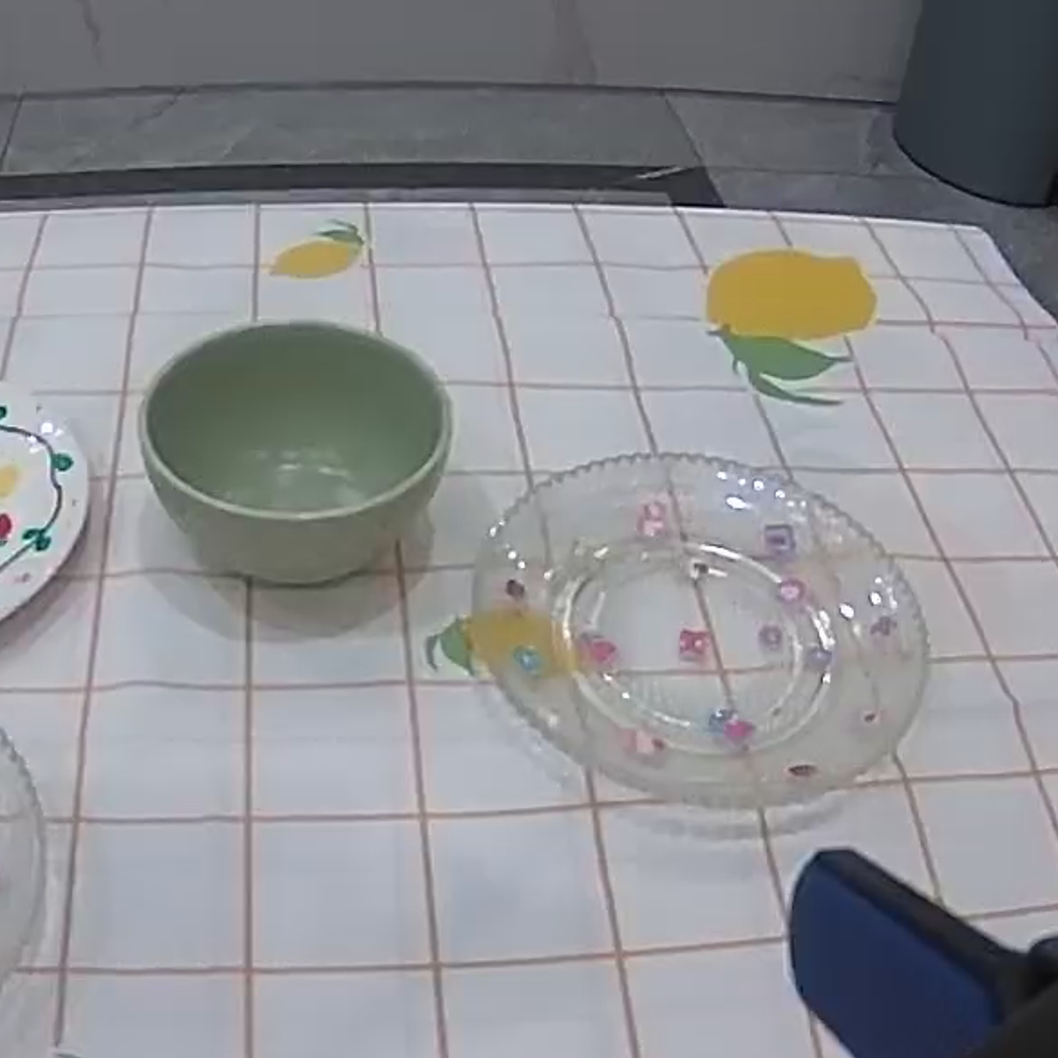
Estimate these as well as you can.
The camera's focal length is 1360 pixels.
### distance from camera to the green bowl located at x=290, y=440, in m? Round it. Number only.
0.47

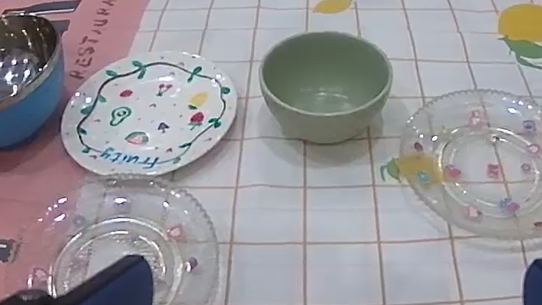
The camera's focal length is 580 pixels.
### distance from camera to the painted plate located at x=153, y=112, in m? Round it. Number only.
0.46

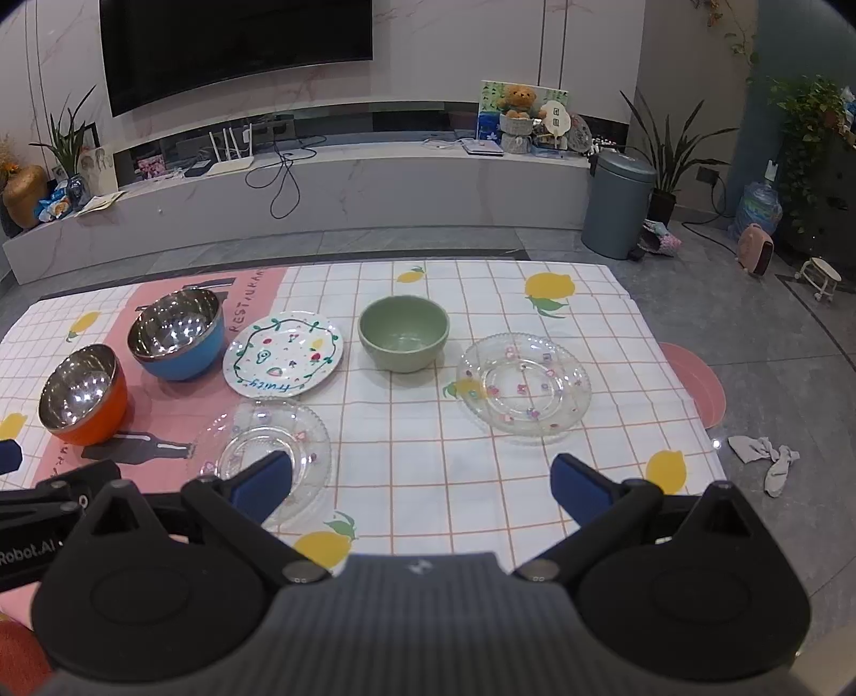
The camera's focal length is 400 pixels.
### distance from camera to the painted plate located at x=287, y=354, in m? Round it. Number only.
0.46

